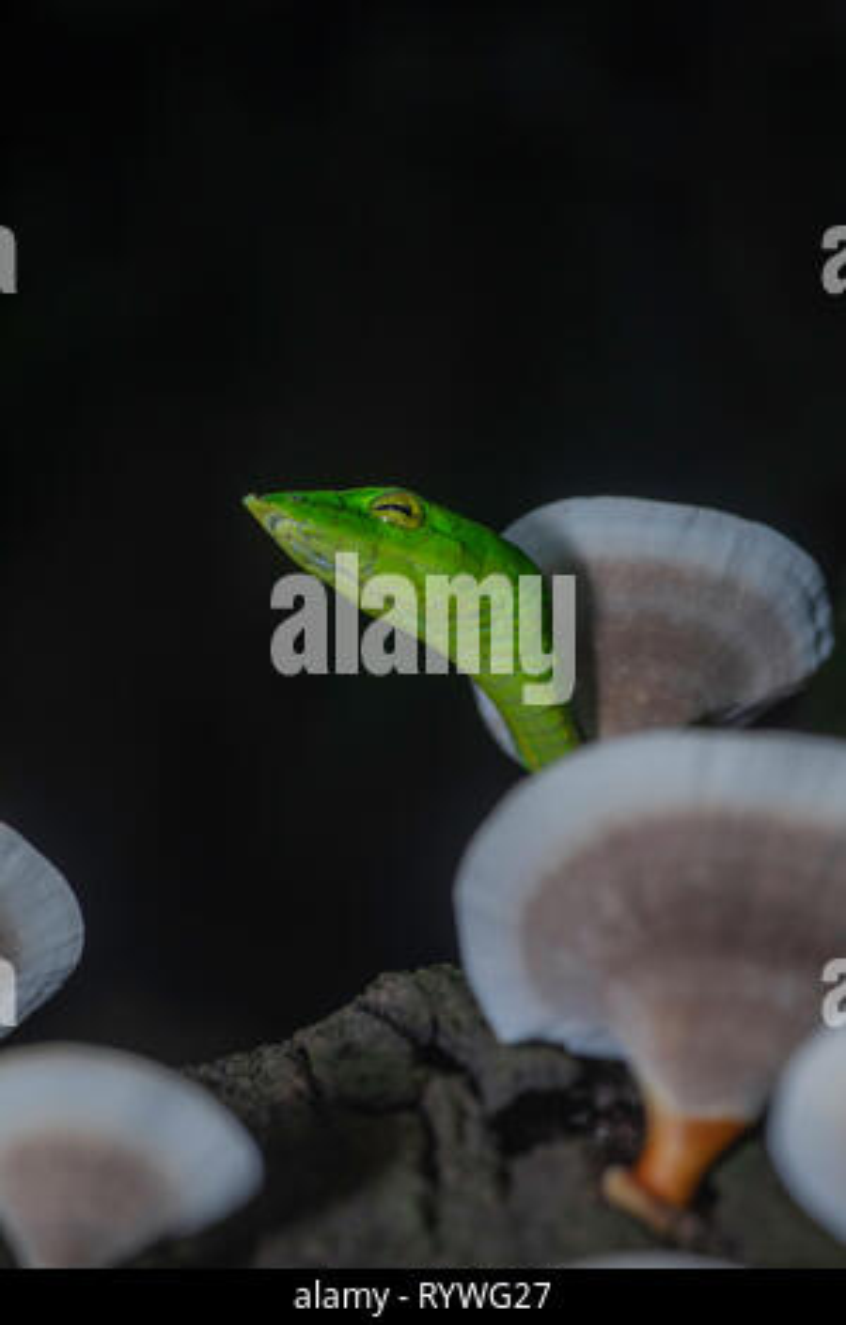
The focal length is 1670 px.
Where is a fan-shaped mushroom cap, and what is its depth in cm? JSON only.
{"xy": [678, 613], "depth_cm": 21.1}
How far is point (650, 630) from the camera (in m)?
0.21
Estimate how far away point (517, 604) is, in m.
0.21
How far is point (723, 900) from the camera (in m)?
0.15
